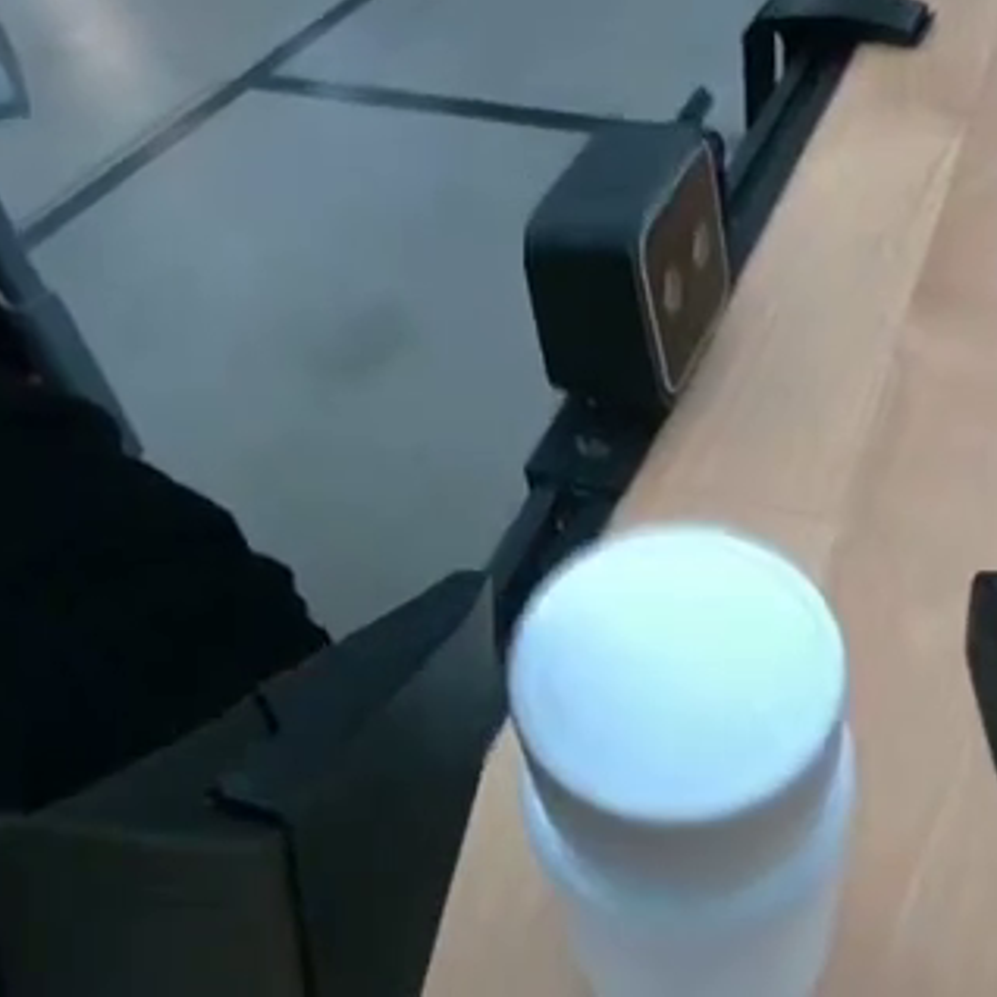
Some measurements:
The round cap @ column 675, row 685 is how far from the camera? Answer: Its depth is about 3.9 inches.
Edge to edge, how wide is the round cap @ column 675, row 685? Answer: I'd estimate 1.3 inches.
